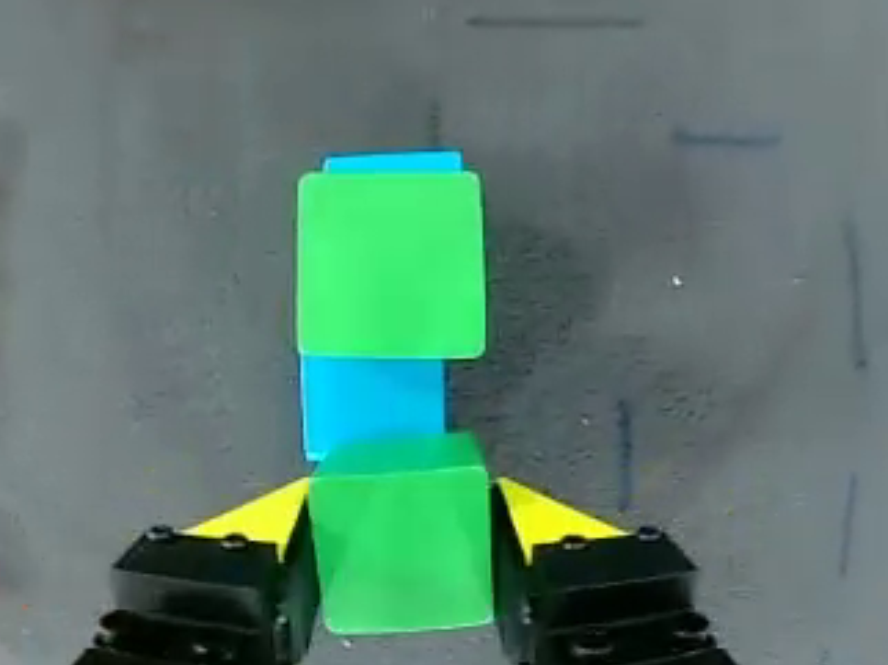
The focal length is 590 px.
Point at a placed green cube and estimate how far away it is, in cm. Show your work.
Location: (387, 260)
Opposite edges: (296, 256), (483, 256)
Span in pixels = 483 - 296 = 187 px
Real span ≈ 3.0 cm
Depth = focal length * real span / span in pixels = 590 * 3.0 / 187 = 9.5 cm
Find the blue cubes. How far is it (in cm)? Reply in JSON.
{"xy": [370, 407], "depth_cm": 11.7}
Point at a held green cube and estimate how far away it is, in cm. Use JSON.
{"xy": [404, 569], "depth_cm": 8.4}
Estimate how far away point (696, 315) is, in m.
0.145
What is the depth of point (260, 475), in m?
0.147
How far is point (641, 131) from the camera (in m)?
0.150
